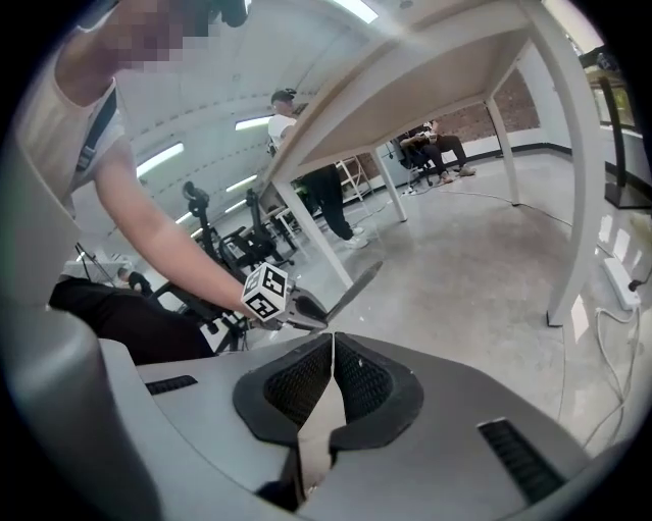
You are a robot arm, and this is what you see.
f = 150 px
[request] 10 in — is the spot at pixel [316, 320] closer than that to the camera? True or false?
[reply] False.
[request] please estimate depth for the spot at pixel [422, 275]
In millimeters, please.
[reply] 674 mm.
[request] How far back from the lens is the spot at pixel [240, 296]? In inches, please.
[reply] 11.6 in.
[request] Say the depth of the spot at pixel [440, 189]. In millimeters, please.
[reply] 1467 mm.
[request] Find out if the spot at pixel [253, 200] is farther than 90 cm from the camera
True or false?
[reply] True.
